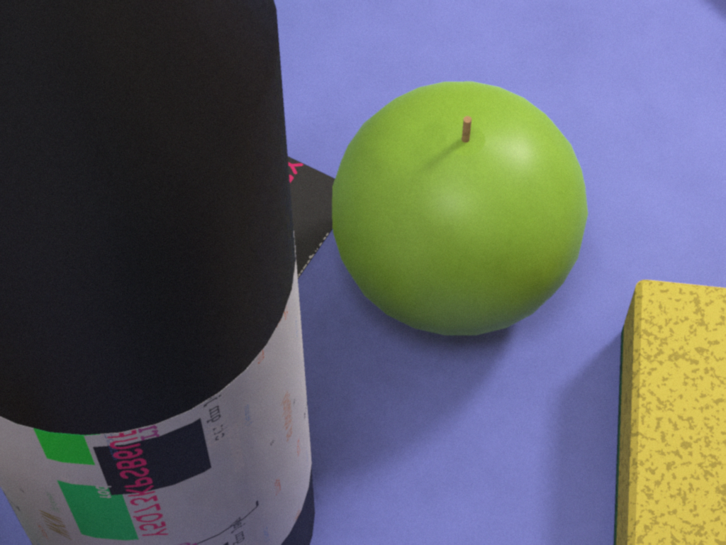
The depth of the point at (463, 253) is 44.5 cm.
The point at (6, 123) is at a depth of 23.7 cm.
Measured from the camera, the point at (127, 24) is 23.7 cm away.
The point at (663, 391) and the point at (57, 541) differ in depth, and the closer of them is the point at (57, 541).
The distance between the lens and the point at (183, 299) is 28.1 cm.
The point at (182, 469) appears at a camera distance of 34.0 cm.
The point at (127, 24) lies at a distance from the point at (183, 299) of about 6.3 cm.
